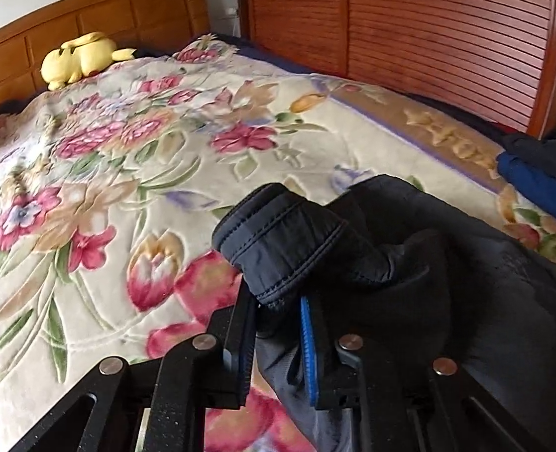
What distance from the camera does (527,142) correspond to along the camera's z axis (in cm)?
39.0

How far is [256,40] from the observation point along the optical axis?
1.343 meters

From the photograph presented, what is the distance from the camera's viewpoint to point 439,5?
0.558 meters

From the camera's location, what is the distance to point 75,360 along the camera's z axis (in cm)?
28.1

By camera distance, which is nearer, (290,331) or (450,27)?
(290,331)

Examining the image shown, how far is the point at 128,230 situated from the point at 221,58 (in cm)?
104.5

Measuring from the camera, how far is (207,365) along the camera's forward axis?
0.075 meters

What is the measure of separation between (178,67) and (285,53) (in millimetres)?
469

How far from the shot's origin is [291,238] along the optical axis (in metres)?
0.108

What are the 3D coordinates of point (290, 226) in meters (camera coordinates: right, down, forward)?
(0.005, 0.000, 0.109)

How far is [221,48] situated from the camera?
127.1cm

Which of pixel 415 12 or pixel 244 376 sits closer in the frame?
pixel 244 376

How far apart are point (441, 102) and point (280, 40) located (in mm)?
844

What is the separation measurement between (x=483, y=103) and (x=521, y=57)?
0.570 feet

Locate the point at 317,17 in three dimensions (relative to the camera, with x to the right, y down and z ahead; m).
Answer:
(0.149, -0.768, 0.941)

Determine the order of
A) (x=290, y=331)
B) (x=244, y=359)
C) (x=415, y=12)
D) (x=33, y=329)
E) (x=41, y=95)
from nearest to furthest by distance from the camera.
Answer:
(x=244, y=359)
(x=290, y=331)
(x=33, y=329)
(x=415, y=12)
(x=41, y=95)

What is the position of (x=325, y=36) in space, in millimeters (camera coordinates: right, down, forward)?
(176, -691, 959)

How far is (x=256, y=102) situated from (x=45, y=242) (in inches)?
23.13

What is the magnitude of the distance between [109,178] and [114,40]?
4.020ft

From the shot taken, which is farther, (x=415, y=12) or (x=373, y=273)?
(x=415, y=12)

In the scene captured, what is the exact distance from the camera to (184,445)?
0.047 metres

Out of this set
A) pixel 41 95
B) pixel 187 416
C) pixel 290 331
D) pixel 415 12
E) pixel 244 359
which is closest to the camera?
pixel 187 416

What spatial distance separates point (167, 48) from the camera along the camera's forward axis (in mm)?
1410
